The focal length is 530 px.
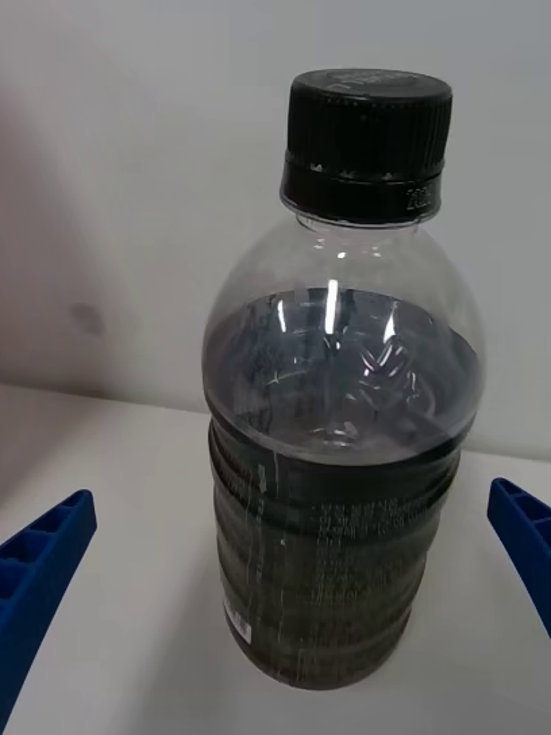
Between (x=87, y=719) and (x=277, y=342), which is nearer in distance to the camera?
(x=277, y=342)

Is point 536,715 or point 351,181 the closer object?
point 351,181

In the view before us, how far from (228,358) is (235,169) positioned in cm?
12.4

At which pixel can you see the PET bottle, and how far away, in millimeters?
[342,453], 112 millimeters

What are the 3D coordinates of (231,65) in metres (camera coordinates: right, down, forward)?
(-0.016, -0.112, 0.192)

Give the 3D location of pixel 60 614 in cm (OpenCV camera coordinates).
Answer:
(-8.2, 9.4, 20.6)

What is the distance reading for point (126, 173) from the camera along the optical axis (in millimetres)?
224

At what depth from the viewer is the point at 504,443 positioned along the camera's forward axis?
0.274 meters

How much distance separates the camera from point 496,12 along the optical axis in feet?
0.552

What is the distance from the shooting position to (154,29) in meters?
0.189

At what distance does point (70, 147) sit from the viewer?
0.221 meters

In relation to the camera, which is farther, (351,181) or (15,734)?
(15,734)

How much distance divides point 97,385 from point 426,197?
0.799ft

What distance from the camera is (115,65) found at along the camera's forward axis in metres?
0.198

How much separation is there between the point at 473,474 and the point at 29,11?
273 millimetres

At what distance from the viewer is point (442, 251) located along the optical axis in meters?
0.220

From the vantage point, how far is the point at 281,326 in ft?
0.371

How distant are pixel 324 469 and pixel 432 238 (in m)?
0.142
